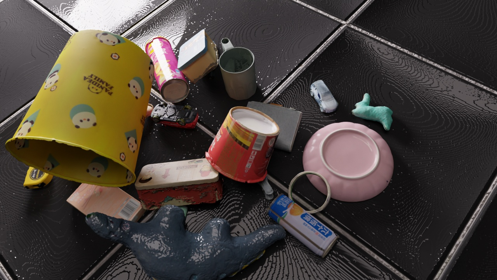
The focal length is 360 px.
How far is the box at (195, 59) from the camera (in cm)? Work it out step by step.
Edges: (179, 69), (214, 42)
Real size ≈ 11.0 cm
Size in the image = √((214 − 179)² + (69 − 42)²) = 44 px
Distance from the camera = focal length × real size ÷ size in the image = 360 × 11.0 ÷ 44 = 90.0 cm
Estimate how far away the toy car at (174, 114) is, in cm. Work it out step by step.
Edges: (150, 113), (198, 118)
Real size ≈ 11.5 cm
Size in the image = √((198 − 150)² + (118 − 113)²) = 48 px
Distance from the camera = focal length × real size ÷ size in the image = 360 × 11.5 ÷ 48 = 86.2 cm
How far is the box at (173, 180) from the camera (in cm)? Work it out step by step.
Edges: (135, 188), (220, 179)
Real size ≈ 17.6 cm
Size in the image = √((220 − 135)² + (188 − 179)²) = 85 px
Distance from the camera = focal length × real size ÷ size in the image = 360 × 17.6 ÷ 85 = 74.5 cm
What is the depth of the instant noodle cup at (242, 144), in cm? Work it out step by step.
Edges: (254, 109), (230, 179)
Real size ≈ 15.0 cm
Size in the image = √((254 − 230)² + (179 − 109)²) = 74 px
Distance from the camera = focal length × real size ÷ size in the image = 360 × 15.0 ÷ 74 = 73.0 cm
